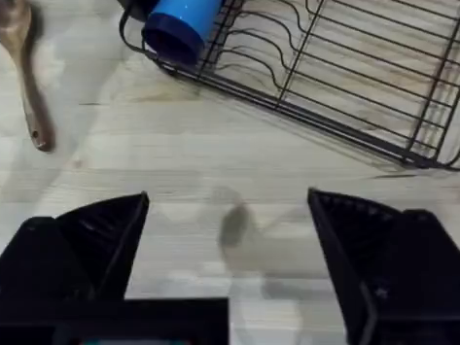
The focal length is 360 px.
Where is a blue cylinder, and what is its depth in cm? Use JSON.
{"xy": [180, 24], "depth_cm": 39.6}
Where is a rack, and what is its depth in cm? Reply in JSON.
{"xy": [365, 75], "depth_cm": 45.5}
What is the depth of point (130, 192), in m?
0.465
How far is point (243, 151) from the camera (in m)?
0.459
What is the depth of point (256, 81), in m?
0.471
